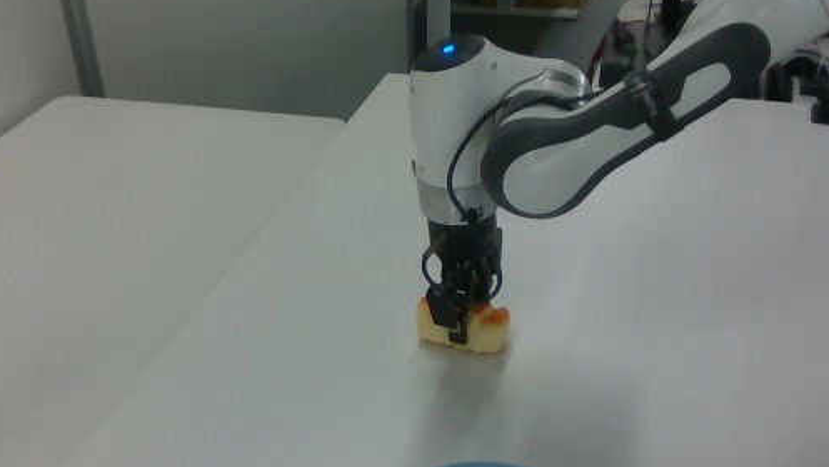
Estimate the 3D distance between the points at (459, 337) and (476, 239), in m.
0.14
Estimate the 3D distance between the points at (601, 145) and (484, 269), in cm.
29.1
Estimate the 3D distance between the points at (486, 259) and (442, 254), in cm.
6.7
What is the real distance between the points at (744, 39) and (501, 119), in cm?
21.8
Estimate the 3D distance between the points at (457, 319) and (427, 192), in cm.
16.4
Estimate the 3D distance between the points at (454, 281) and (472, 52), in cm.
26.1
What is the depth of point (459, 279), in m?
1.12
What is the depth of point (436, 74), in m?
0.96
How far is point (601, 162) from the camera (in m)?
0.90
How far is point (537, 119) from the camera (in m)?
0.91
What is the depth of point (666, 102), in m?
0.86
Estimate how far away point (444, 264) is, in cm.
111.4
